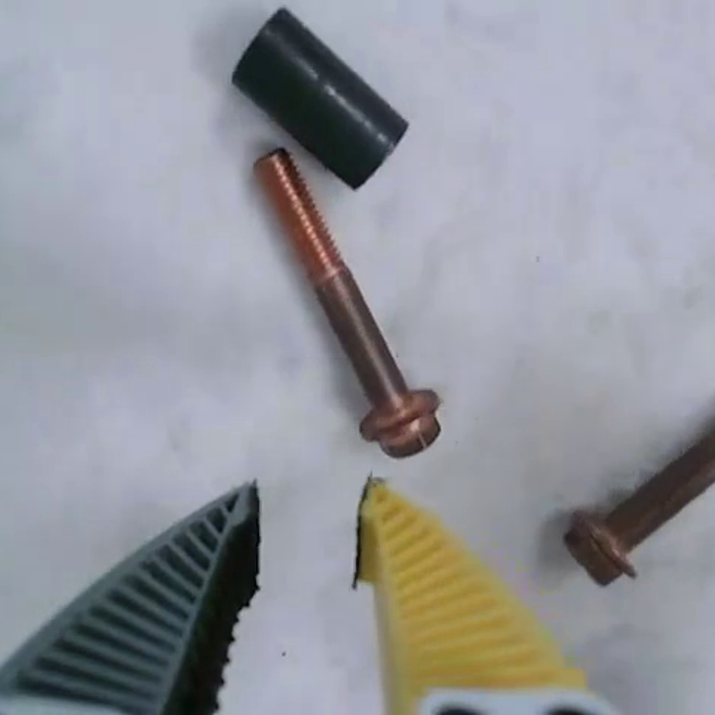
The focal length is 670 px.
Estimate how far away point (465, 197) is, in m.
0.150
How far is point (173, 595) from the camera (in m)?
0.094
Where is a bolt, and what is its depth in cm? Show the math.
Position in the image: (401, 423)
Opposite edges: (275, 213), (421, 450)
Apparent span = √((421 − 275)² + (450 − 213)²) = 278 px
Real span ≈ 6.6 cm
Distance = focal length × real span / apparent span = 670 × 6.6 / 278 = 15.9 cm
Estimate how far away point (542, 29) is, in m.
0.136
